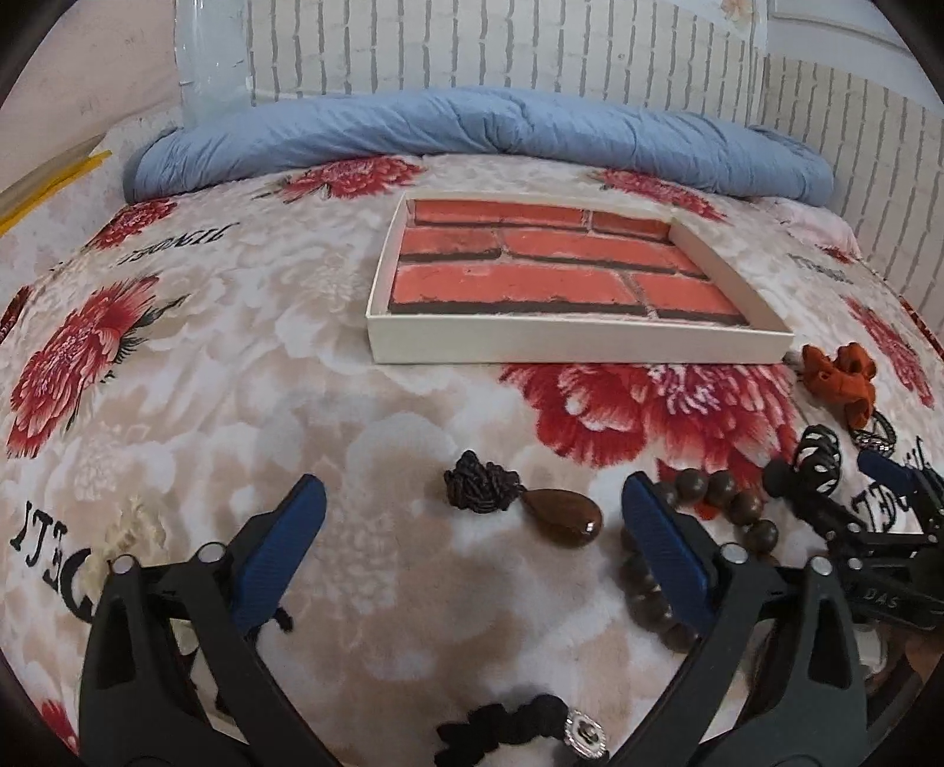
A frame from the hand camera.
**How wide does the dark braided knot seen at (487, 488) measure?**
0.022 metres

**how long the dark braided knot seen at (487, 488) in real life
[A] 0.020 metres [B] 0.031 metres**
B

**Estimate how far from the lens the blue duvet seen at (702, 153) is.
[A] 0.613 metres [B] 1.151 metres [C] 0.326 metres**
A

